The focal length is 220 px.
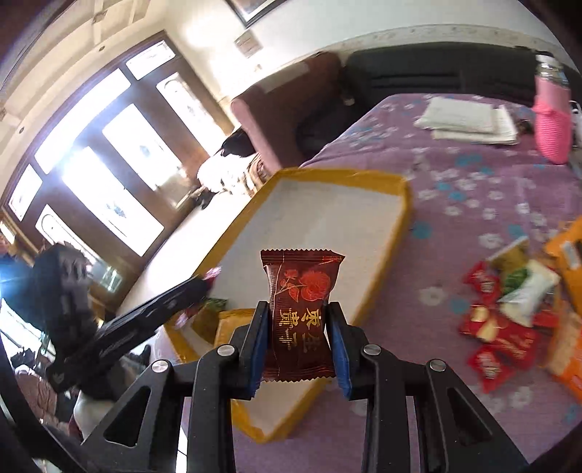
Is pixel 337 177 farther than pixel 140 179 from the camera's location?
No

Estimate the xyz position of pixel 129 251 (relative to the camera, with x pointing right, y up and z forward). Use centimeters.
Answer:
(-226.6, -2.1, 241.6)

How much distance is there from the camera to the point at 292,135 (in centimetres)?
131.9

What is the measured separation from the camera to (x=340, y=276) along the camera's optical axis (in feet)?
0.817

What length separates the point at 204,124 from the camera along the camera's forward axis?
266.6 centimetres

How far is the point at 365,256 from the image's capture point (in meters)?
0.250

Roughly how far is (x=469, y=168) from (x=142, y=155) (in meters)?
3.159

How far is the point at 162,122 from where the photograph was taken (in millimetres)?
2217

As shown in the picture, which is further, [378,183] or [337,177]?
[337,177]

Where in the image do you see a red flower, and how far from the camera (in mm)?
[316, 285], 115 mm

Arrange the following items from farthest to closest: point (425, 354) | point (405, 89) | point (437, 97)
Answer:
point (405, 89), point (437, 97), point (425, 354)

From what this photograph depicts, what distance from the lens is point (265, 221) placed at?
35.8 centimetres

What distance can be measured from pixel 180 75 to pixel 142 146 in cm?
118.3

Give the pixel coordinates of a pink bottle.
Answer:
[550, 116]

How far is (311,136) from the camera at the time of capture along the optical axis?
4.065 feet

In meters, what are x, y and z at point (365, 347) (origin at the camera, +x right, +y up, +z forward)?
(0.026, -0.036, 0.076)

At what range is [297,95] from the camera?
3.934ft

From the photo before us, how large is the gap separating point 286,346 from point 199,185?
3296 millimetres

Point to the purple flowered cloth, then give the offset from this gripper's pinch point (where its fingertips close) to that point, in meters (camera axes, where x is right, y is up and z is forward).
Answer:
[454,174], offset (0.227, 0.146, 0.123)

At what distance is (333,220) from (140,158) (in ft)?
9.862
